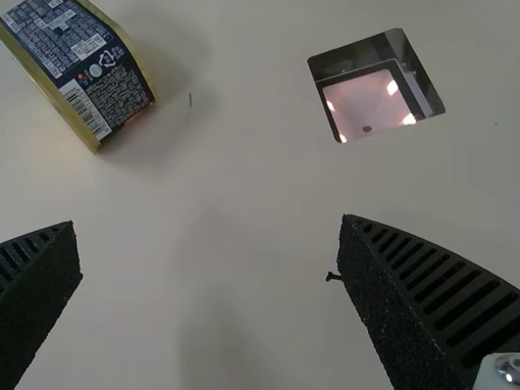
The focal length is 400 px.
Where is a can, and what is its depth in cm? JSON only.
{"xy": [76, 63], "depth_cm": 19.3}
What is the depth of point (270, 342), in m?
0.164
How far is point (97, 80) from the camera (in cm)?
19.8
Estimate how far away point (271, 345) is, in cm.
16.3
